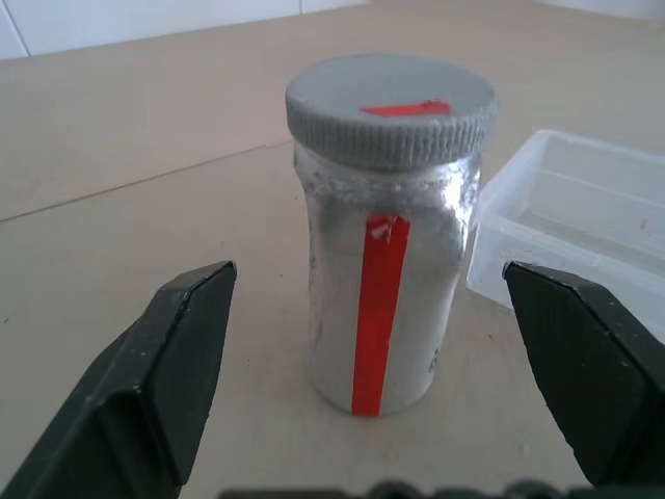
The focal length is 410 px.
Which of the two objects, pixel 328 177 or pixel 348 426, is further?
pixel 348 426

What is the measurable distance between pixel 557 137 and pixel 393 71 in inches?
6.04

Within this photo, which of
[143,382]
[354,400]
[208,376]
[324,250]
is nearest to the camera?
[143,382]

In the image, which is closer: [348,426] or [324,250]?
[324,250]

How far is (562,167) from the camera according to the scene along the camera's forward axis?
0.222 m

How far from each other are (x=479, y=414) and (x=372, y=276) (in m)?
0.075

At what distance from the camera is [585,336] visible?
0.237ft

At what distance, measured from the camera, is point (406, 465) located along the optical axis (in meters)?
0.128

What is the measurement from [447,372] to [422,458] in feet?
0.113

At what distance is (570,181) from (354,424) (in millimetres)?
179

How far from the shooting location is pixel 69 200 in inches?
9.81

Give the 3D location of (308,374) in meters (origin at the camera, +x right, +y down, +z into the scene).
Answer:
(-0.009, 0.046, 0.153)

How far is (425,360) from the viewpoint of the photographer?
13.1 cm

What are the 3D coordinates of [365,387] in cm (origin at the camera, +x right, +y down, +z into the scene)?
(1.1, 4.4, 13.1)

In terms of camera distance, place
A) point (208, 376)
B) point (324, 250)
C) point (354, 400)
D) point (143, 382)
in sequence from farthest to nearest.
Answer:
point (354, 400) > point (324, 250) > point (208, 376) > point (143, 382)

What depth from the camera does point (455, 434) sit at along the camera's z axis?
0.135 m

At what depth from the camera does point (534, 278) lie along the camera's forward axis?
0.291ft

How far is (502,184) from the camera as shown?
18.0 centimetres

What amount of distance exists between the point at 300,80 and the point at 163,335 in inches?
2.56

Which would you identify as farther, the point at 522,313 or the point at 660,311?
the point at 660,311

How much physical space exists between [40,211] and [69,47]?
1.281ft

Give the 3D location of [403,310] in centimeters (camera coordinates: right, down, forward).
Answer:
(1.9, 1.6, 11.2)

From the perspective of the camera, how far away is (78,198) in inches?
9.85
